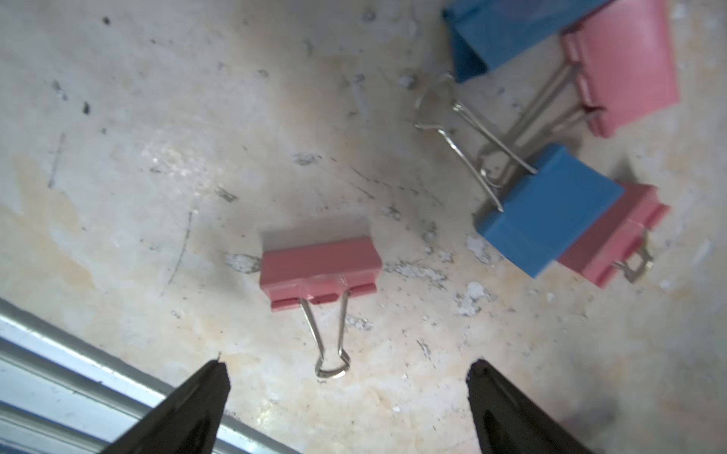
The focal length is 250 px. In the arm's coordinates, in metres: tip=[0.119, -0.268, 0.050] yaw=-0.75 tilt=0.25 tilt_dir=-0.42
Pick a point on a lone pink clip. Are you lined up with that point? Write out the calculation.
Lone pink clip: pixel (319, 267)
Where the gripper would land: (334, 303)
Offset right in the picture ~ -0.008 m
Offset up in the picture ~ 0.027 m
Picture right, in the arm's axes = (cos(yaw), sin(yaw)) = (cos(-0.75), sin(-0.75)) = (0.732, -0.682)
Picture up, in the arm's axes = (-sin(yaw), cos(yaw)) = (0.682, 0.732)
Move = offset right * picture right + offset up * picture up = -0.008 * (0.732, -0.682) + 0.027 * (0.682, 0.732) = (0.013, 0.025) m
New position = tip + move = (0.119, -0.268) + (0.013, 0.025) = (0.132, -0.243) m
Distance to move = sqrt(0.013**2 + 0.025**2) = 0.028 m
Lined up (within 0.02 m)? 0.028 >= 0.02, so no
